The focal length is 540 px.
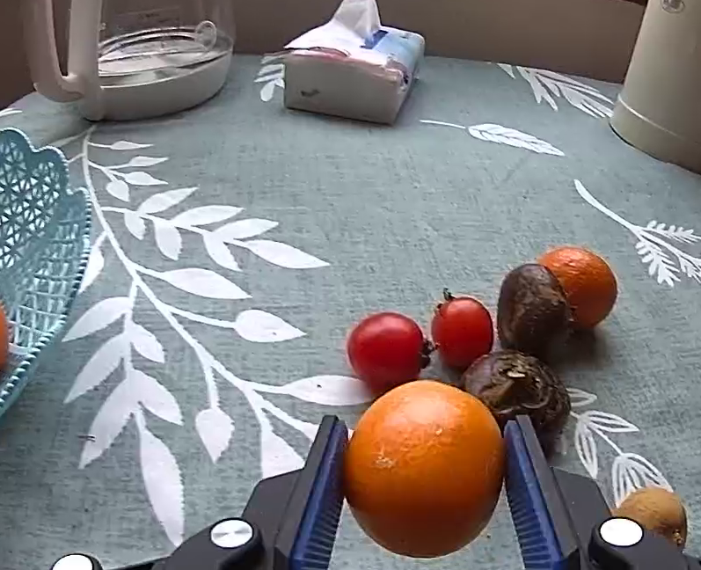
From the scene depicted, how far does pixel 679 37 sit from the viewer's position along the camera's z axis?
36.6 cm

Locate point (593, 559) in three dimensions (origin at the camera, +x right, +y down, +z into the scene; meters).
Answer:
(0.036, 0.042, 0.068)

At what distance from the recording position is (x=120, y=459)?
6.79 inches

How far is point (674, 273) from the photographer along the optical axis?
0.898 feet

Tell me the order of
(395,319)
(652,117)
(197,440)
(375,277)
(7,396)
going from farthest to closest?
(652,117) > (375,277) > (395,319) > (197,440) > (7,396)

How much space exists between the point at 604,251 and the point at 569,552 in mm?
256

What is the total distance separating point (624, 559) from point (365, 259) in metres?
0.214

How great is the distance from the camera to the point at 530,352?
0.661 feet

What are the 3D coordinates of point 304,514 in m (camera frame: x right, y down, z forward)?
(-0.008, 0.038, 0.085)

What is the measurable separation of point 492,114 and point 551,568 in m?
0.428

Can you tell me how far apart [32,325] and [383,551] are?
0.169 metres

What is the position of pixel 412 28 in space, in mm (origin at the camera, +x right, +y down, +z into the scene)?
(68, -313, 606)

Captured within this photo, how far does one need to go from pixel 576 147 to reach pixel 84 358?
37.3 centimetres

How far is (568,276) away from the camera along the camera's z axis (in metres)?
0.219

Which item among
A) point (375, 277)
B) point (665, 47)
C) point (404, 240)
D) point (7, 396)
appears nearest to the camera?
point (7, 396)

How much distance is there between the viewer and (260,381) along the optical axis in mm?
205

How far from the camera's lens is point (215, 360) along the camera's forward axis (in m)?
0.212

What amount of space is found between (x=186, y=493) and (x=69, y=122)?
35.6 cm

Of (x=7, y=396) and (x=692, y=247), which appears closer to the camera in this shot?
(x=7, y=396)

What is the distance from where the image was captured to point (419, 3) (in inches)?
23.13

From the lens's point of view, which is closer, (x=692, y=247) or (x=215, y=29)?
(x=692, y=247)

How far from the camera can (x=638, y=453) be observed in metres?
0.182

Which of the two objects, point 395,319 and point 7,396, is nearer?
point 7,396
